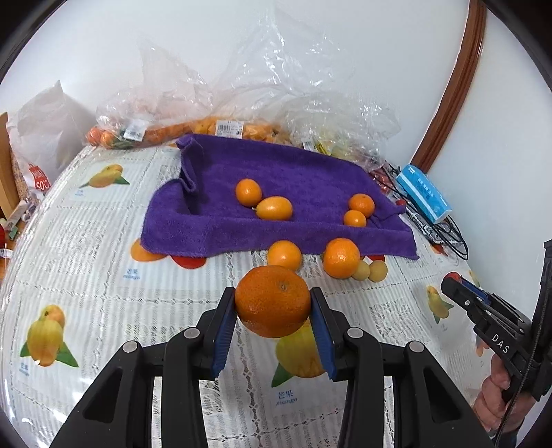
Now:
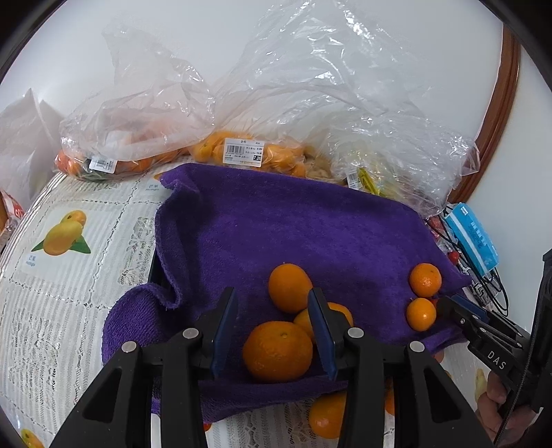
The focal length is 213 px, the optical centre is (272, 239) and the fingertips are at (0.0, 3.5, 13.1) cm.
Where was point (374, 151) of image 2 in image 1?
[321, 124]
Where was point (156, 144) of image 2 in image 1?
[174, 121]
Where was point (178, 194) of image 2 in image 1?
[191, 146]
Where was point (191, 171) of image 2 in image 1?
[196, 138]
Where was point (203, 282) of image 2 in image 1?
[205, 192]
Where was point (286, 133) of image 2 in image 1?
[258, 115]
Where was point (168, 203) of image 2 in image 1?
[186, 150]
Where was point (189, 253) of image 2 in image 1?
[197, 178]
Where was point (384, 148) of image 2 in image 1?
[327, 121]
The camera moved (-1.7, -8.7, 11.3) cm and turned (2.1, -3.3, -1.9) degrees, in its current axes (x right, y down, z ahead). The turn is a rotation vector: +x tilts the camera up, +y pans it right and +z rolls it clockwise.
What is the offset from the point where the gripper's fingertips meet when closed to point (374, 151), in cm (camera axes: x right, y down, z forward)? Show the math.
Same point in image 1: (321, 124)
Lens distortion: too large to triangulate
Depth by eye ≈ 24.4 cm
Right of the camera ≈ 13.7 cm
Down from the camera ≈ -11.8 cm
Offset = (right, down, depth) − fingertips = (13.7, -11.8, 24.4) − (0.0, 3.5, 13.1) = (13.7, -15.3, 11.3) cm
Between the fingers? no
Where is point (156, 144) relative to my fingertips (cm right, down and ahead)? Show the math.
Same point in image 1: (174, 121)
Lens distortion: too large to triangulate
Depth by eye ≈ 17.1 cm
Right of the camera ≈ -11.4 cm
Down from the camera ≈ -9.3 cm
Offset = (right, down, depth) − fingertips = (-11.4, -9.3, 17.1) − (0.0, 3.5, 13.1) = (-11.4, -12.8, 4.0) cm
Between the fingers? no
